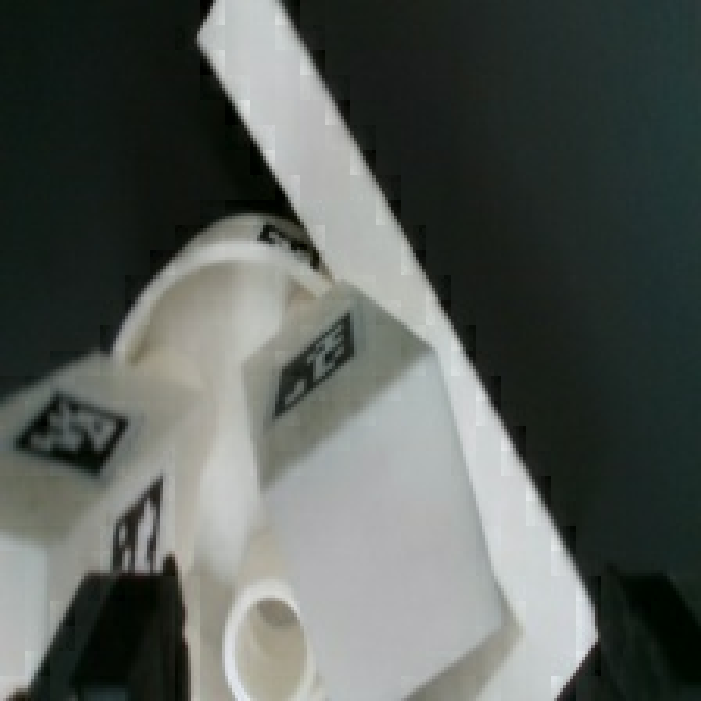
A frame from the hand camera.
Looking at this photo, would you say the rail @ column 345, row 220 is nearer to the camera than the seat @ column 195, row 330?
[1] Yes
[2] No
1
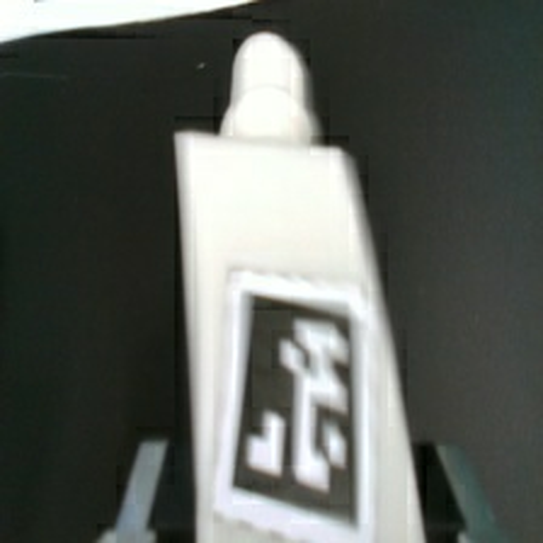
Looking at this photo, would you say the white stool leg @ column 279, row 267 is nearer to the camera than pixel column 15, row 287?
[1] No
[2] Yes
2
